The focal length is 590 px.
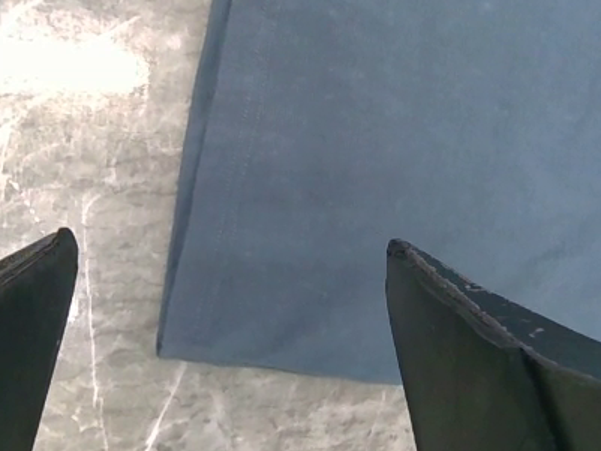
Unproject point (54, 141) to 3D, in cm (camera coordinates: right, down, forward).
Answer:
(-10.9, -3.7, 25.0)

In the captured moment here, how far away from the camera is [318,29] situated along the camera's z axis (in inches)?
10.72

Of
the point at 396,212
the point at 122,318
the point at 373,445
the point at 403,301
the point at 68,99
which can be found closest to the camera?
the point at 403,301

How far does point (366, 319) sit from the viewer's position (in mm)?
304

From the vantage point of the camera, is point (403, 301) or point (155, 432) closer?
point (403, 301)

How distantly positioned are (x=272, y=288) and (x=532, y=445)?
21.6 cm

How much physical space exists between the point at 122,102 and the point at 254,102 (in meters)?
0.06

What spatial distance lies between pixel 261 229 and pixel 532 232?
146mm

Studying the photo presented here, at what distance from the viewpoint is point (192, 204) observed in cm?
27.0

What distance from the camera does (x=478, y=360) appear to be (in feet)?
0.30

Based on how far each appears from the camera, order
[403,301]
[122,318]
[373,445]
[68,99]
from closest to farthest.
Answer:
[403,301]
[68,99]
[122,318]
[373,445]

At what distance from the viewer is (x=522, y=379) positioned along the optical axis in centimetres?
7.8

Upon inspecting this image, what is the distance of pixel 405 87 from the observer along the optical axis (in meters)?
0.29

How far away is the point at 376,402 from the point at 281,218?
0.364 feet

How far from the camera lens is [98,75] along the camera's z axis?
251mm

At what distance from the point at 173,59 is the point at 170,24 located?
0.01 meters

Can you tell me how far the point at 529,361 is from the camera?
0.08 metres

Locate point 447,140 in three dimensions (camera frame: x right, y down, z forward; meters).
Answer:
(0.073, -0.043, 0.299)

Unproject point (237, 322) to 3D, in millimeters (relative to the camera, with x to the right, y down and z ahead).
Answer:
(-31, 47, 286)

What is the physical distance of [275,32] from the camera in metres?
0.27

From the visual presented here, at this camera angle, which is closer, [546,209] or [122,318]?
[122,318]

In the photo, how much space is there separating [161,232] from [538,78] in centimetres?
20.7
